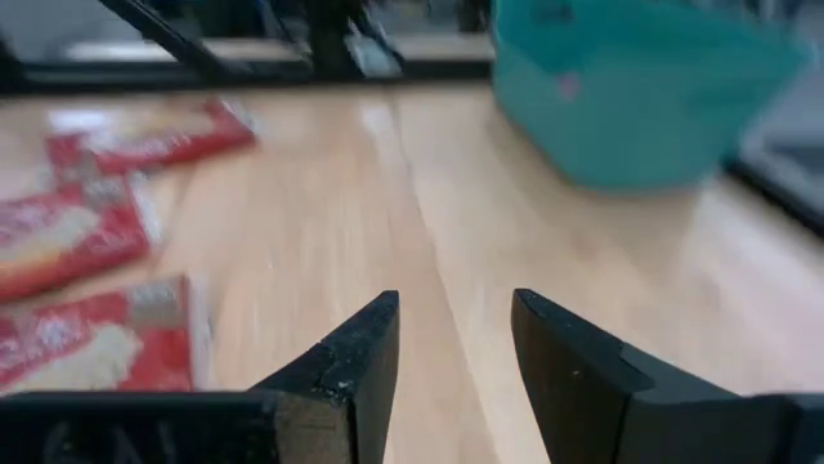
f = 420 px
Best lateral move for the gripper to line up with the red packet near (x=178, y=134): left.
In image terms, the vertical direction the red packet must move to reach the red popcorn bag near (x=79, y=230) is down.
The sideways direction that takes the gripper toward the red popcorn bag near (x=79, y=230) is left.
